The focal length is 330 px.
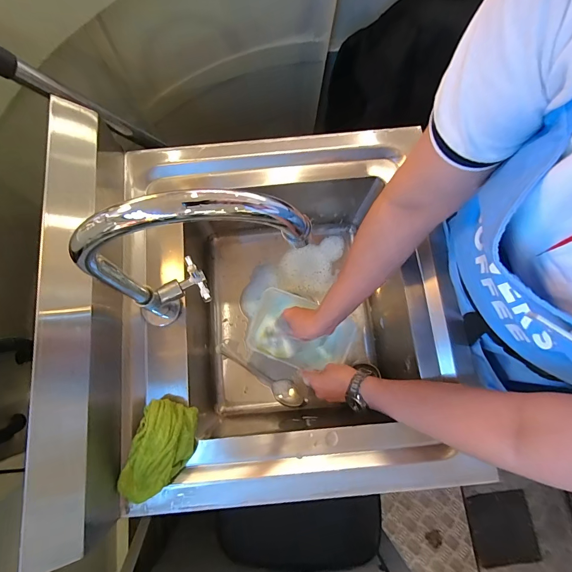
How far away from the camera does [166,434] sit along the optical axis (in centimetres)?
38.2

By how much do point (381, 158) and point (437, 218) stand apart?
18.2 cm

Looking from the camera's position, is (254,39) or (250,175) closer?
(250,175)

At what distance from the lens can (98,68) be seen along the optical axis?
503 millimetres

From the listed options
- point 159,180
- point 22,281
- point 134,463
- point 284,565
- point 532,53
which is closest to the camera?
point 532,53

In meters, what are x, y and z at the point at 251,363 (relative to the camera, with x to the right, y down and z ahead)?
(-0.068, 0.151, 0.636)

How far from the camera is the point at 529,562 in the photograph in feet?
3.728

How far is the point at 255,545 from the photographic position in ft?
2.355

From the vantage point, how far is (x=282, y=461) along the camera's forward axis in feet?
1.372

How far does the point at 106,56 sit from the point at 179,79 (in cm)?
18.5

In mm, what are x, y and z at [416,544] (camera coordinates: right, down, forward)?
(436, 872, 1137)

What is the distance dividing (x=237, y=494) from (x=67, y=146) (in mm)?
520

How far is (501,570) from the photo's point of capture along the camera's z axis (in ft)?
3.688

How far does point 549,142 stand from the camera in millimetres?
216

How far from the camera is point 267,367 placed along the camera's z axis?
634 mm

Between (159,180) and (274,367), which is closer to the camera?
(159,180)

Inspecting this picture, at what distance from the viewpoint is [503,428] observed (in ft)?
1.044

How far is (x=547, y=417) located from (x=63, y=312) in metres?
0.536

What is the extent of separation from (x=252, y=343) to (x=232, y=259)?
195 mm

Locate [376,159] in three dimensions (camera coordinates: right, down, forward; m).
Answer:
(0.137, -0.193, 0.507)

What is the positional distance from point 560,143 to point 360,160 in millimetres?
330

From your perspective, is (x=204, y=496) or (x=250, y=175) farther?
(x=250, y=175)

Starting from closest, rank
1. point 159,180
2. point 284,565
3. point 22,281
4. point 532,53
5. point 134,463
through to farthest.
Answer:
point 532,53
point 134,463
point 159,180
point 22,281
point 284,565
